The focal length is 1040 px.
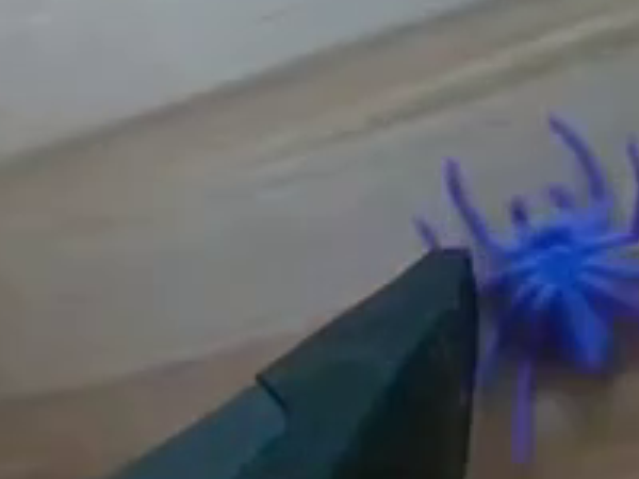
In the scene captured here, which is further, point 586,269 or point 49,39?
point 49,39

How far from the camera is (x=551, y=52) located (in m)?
0.113

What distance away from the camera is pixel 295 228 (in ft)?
0.404

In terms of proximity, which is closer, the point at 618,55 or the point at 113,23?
the point at 618,55

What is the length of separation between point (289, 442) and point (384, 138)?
0.057 meters

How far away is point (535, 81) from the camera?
114mm

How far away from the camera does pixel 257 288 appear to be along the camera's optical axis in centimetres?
12.5

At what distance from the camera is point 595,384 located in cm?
11.0

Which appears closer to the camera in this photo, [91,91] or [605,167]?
[605,167]

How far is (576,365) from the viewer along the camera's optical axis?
0.364ft

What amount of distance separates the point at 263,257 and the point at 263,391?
0.049 m

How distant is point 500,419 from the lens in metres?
0.114

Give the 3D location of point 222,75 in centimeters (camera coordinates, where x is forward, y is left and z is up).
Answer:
(12.7, 1.1, 2.0)

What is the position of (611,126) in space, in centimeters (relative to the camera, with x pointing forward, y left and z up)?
(11.0, -3.2, 1.2)

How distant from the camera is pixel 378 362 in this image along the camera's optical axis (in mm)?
79

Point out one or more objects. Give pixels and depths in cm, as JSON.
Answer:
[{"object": "purple spider", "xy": [570, 279], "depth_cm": 11.1}]
